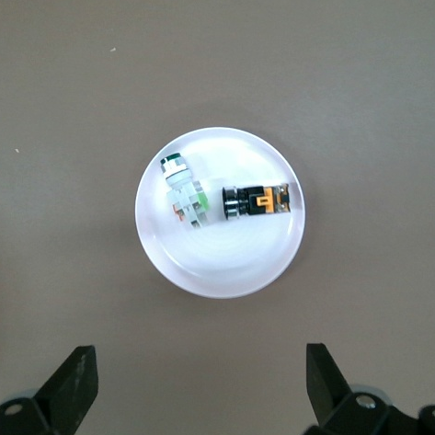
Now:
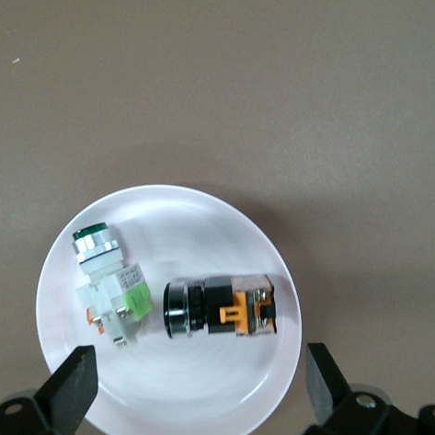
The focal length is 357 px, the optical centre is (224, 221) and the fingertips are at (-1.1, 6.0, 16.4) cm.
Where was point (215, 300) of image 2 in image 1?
[254, 193]
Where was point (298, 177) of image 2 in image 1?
[300, 121]
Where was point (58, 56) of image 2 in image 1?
[142, 46]
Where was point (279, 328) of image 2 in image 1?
[291, 214]
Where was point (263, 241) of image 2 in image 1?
[282, 162]
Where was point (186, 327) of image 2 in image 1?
[236, 212]
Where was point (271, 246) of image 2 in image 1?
[287, 164]
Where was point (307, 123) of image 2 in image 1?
[307, 88]
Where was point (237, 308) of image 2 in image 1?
[267, 197]
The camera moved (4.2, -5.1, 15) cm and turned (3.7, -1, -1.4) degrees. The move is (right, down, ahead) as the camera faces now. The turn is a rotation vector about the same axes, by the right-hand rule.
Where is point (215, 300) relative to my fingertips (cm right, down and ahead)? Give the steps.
Same point in image 1: (254, 193)
Lens distortion: small
Without the rotation = (254, 193) rotated by (-3.7, 1, 1.4) degrees = (261, 217)
Parallax in y = 217 - 300 = -83 px
Pixels from centre = 217 - 221 = -4 px
Depth = (focal length * move down - pixels from centre * move ahead) / parallax = (357 * (-5.1) - (-4) * 15) / (-83) = (-1820.7 - (-60)) / (-83) = -1760.7 / (-83) = 21.2 cm
Right of the camera = (x - centre x) * depth / focal length = (215 - 224) * 21.2 / 357 = -0.5 cm
Down from the camera = (y - centre y) * depth / focal length = (300 - 221) * 21.2 / 357 = 4.7 cm
Offset = (right, down, depth) - fingertips = (-0.5, 4.7, 21.2) - (-1.1, 6.0, 16.4) = (0.6, -1.3, 4.8) cm
Between the fingers? no
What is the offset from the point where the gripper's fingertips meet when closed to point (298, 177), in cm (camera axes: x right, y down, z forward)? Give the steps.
Same point in image 1: (300, 121)
Lens distortion: small
Without the rotation = (300, 121) rotated by (-3.7, 1, 1.4) degrees = (307, 147)
Parallax in y = 147 - 177 = -30 px
Pixels from centre = 147 - 221 = -74 px
Depth = (focal length * move down - pixels from centre * move ahead) / parallax = (357 * (-5.1) - (-74) * 15) / (-30) = (-1820.7 - (-1110)) / (-30) = -710.7 / (-30) = 23.7 cm
Right of the camera = (x - centre x) * depth / focal length = (298 - 224) * 23.7 / 357 = 4.9 cm
Down from the camera = (y - centre y) * depth / focal length = (177 - 221) * 23.7 / 357 = -2.9 cm
Offset = (right, down, depth) - fingertips = (4.9, -2.9, 23.7) - (-1.1, 6.0, 16.4) = (6.0, -8.9, 7.3) cm
Between the fingers? no
